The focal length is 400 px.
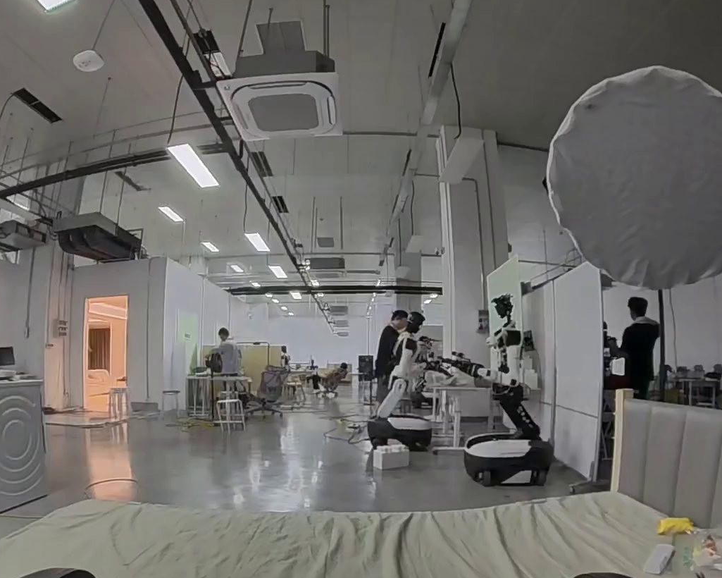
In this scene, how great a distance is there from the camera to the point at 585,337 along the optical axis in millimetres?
2934

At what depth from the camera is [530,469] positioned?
2675 mm

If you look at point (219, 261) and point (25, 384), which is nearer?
point (25, 384)

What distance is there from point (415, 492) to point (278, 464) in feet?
4.977

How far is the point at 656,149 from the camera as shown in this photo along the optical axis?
1085 mm

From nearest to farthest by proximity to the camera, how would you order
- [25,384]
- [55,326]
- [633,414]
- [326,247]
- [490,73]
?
[633,414], [25,384], [490,73], [55,326], [326,247]

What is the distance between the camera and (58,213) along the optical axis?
6.010 meters

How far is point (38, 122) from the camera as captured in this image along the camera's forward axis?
16.897ft

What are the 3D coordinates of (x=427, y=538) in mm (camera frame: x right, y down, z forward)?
(189, 646, 903)

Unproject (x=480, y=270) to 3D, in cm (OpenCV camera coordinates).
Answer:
(191.9, -34.8, 638.1)

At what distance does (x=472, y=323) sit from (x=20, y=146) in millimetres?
8668

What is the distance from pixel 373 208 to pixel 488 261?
2980 mm

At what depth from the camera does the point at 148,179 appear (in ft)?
23.025

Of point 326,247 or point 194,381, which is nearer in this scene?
point 194,381

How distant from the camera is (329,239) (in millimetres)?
8393

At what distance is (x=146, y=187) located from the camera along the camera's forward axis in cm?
722.2

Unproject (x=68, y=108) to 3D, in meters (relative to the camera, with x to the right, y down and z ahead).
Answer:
(-4.592, -3.257, 5.100)

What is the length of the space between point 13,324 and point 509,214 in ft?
30.447

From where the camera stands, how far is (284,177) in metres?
8.130

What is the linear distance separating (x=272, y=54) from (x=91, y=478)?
4.032m

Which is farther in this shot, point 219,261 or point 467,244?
point 219,261

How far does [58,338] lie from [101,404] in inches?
61.40

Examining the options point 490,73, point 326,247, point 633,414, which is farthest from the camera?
point 326,247
